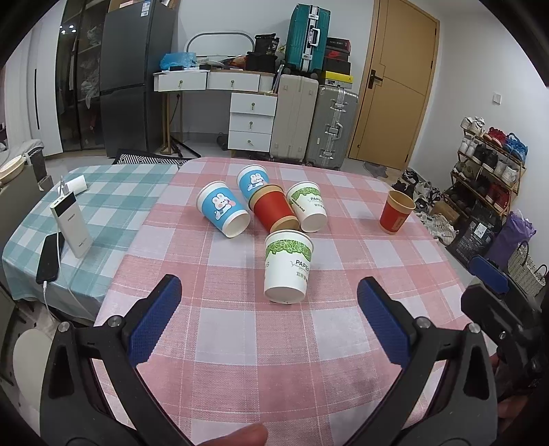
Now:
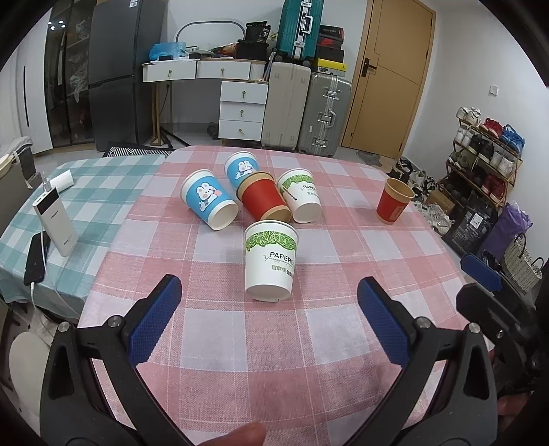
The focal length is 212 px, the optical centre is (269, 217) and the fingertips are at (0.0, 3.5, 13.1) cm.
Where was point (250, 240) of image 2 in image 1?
[270, 248]
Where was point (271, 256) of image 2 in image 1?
[287, 262]
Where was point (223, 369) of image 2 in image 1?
[234, 363]
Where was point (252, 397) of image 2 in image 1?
[260, 389]
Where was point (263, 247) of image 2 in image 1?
[279, 254]
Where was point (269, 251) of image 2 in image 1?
[286, 258]
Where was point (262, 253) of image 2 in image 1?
[278, 259]
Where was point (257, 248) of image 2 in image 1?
[274, 255]
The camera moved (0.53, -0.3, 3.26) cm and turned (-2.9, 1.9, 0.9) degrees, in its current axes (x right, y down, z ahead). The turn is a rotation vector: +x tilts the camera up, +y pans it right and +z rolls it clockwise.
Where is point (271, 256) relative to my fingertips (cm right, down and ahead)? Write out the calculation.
Same point in image 1: (287, 262)
Lens distortion: small
Without the rotation = (287, 262) rotated by (2.9, -1.9, -0.9) degrees = (280, 251)
Disparity in x = 280 − 271 = 9 px, too small to triangulate
Depth ≈ 27.2 cm
Right of the camera = (x − centre x) × depth / focal length = (271 − 269) × 27.2 / 212 = 0.3 cm
Down from the camera = (y − centre y) × depth / focal length = (256 − 217) × 27.2 / 212 = 5.0 cm
Offset = (right, down, depth) − fingertips = (0.3, 5.0, 27.2) − (0.0, 3.5, 13.1) = (0.3, 1.5, 14.1) cm
Between the fingers? no
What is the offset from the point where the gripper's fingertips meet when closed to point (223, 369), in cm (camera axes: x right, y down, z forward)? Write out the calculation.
Same point in image 1: (234, 363)
Lens distortion: too large to triangulate
Depth ≈ 20.4 cm
Right of the camera ≈ -5.6 cm
Down from the camera ≈ 18.5 cm
Offset = (right, down, depth) − fingertips = (-5.6, 18.5, 20.4) − (0.0, 3.5, 13.1) = (-5.6, 15.0, 7.3) cm
Between the fingers? no
